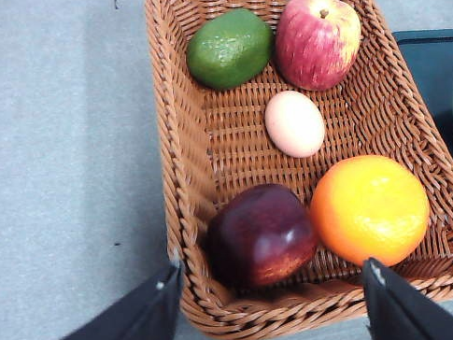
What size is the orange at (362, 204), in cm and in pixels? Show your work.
Physical size ≈ 7.3 cm
Opposite edges: (326, 174), (415, 248)
Apparent size = √((415 − 326)² + (248 − 174)²) = 116 px
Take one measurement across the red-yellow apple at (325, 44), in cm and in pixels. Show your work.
Physical size ≈ 6.7 cm
Opposite edges: (276, 32), (356, 53)
Apparent size = √((356 − 276)² + (53 − 32)²) = 83 px
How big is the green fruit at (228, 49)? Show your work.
Physical size ≈ 7.5 cm
Opposite edges: (190, 69), (270, 29)
Apparent size = √((270 − 190)² + (69 − 29)²) = 89 px
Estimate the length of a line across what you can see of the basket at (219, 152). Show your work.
Physical size ≈ 19.7 cm
Opposite edges: (162, 169), (427, 111)
Apparent size = √((427 − 162)² + (169 − 111)²) = 271 px
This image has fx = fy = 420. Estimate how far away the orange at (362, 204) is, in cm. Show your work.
Distance = focal length × physical size ÷ apparent size = 420 × 7.3 ÷ 116 = 26.4 cm
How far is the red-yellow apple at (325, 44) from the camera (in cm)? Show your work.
Distance = focal length × physical size ÷ apparent size = 420 × 6.7 ÷ 83 = 33.9 cm
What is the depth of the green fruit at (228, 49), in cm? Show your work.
Distance = focal length × physical size ÷ apparent size = 420 × 7.5 ÷ 89 = 35.4 cm
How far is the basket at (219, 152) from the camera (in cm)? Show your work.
Distance = focal length × physical size ÷ apparent size = 420 × 19.7 ÷ 271 = 30.5 cm
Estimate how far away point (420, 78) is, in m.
0.426
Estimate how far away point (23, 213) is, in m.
0.303
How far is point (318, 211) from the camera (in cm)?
27.9
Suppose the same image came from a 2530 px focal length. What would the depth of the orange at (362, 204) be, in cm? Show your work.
Distance = focal length × physical size ÷ apparent size = 2530 × 7.3 ÷ 116 = 159.2 cm
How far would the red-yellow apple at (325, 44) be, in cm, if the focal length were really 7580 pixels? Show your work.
Distance = focal length × physical size ÷ apparent size = 7580 × 6.7 ÷ 83 = 611.9 cm
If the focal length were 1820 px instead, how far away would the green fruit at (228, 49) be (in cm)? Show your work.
Distance = focal length × physical size ÷ apparent size = 1820 × 7.5 ÷ 89 = 153.4 cm
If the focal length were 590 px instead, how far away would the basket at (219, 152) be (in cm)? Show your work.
Distance = focal length × physical size ÷ apparent size = 590 × 19.7 ÷ 271 = 42.9 cm
